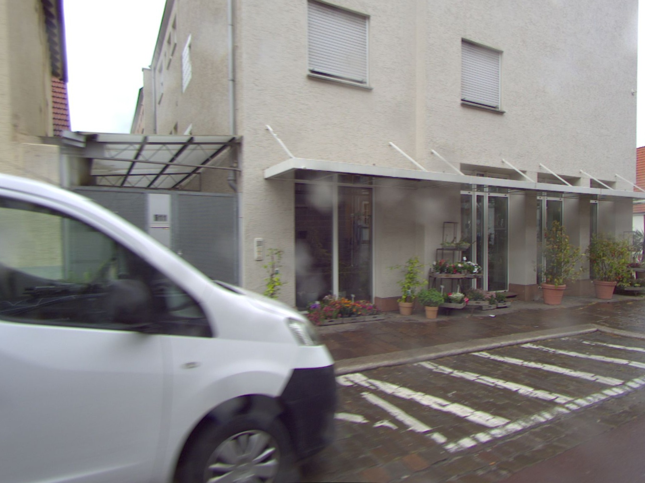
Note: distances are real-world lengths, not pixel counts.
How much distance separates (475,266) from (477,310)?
85cm

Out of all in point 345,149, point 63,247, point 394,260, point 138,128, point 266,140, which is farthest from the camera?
point 394,260

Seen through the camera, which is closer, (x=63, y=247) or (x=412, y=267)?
(x=63, y=247)

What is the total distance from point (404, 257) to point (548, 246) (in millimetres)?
3635

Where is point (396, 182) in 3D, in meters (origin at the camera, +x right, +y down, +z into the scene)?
(1.51, -1.13, 7.96)

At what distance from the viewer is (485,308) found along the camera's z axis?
7763 millimetres

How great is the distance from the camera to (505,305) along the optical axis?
8275 millimetres

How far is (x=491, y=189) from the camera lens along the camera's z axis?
378 inches

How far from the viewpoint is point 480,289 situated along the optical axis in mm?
8063

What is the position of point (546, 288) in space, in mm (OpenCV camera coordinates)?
(5224, 1058, 9051)

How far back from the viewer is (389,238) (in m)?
7.89

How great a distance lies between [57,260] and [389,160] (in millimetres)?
6726

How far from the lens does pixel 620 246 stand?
9.74 meters

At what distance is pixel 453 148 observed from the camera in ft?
27.6

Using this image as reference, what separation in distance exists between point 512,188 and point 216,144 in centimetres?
678

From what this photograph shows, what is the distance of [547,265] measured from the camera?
30.2 ft

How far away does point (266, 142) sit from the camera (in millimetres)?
6702

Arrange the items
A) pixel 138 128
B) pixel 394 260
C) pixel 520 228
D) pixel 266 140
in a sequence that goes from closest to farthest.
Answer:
pixel 138 128 → pixel 266 140 → pixel 394 260 → pixel 520 228

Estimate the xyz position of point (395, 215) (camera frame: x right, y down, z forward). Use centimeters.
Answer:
(148, -49, 797)

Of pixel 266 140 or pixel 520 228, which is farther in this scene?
pixel 520 228

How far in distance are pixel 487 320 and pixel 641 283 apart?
6.13m

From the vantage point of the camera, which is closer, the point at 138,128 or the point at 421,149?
the point at 138,128

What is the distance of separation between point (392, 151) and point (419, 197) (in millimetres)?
1051
